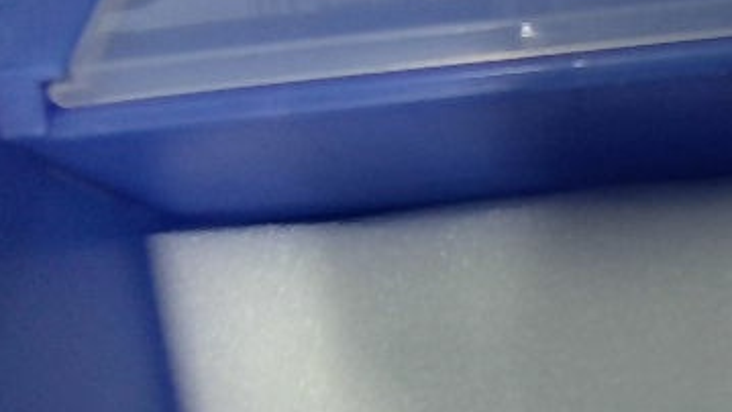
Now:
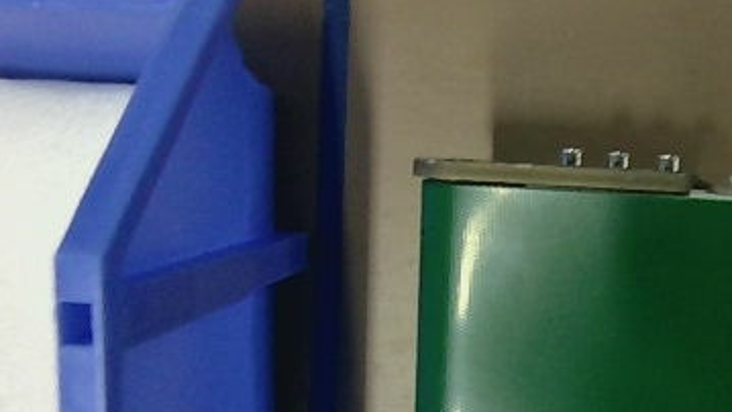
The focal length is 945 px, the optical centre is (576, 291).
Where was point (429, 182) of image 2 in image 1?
out of view
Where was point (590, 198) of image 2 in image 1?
out of view
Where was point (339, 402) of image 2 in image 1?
out of view
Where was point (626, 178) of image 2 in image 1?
out of view
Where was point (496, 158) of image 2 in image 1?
out of view
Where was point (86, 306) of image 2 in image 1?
out of view
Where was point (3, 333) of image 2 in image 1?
out of view
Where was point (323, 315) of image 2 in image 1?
out of view
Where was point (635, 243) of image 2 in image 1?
out of view
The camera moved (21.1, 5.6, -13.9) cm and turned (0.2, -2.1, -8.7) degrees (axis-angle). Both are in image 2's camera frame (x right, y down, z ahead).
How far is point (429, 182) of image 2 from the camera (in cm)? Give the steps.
Same point in image 1: out of view, so can't triangulate
Estimated depth: about 27.8 cm
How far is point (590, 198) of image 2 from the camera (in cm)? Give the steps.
Same point in image 1: out of view, so can't triangulate
Estimated depth: about 27.4 cm
